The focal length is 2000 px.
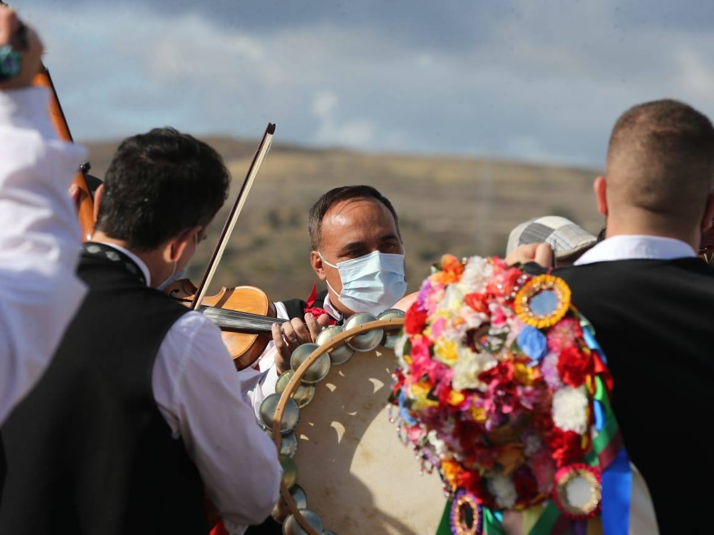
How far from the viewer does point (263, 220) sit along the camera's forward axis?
254 ft

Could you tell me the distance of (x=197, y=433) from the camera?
211 inches

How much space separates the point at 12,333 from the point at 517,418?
152 cm

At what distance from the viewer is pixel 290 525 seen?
21.2 feet

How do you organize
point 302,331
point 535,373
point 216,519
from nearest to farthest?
1. point 535,373
2. point 216,519
3. point 302,331

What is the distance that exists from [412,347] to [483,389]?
14.3 inches

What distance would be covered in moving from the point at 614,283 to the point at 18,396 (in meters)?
1.73

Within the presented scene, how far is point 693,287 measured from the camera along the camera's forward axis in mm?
4942

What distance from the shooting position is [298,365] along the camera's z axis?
22.7 ft

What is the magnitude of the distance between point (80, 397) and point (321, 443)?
5.90 feet

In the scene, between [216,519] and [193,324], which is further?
[216,519]

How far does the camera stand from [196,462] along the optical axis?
5520 mm

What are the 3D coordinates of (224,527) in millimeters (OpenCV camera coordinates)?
(-437, 857, 6567)

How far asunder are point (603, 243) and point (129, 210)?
132 centimetres

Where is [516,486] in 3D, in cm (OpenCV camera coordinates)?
(40, 54, 494)

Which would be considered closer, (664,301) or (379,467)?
(664,301)

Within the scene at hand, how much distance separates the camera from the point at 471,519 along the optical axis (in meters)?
5.29

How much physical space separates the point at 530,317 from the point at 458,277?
349 millimetres

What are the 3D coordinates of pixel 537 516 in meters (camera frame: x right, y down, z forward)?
(0.45, 0.62, 4.97)

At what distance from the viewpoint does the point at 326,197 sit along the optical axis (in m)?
9.77

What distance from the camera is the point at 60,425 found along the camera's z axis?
5.14 m

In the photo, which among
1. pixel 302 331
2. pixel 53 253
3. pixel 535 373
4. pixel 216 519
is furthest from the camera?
pixel 302 331
